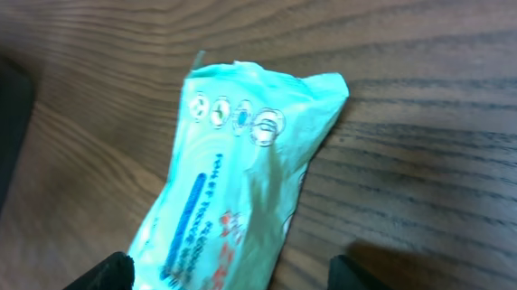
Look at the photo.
Question: What translation, sideways and vertical only, points the jaws at the teal packet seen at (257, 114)?
(1) 7 mm right, 41 mm up (2) 7 mm right, 41 mm down
Answer: 1

Question: Robot, how far forward along the tool axis is the teal packet from your fingertips?
(1) 4 mm (2) 36 mm (3) 8 mm (4) 17 mm
Answer: 2

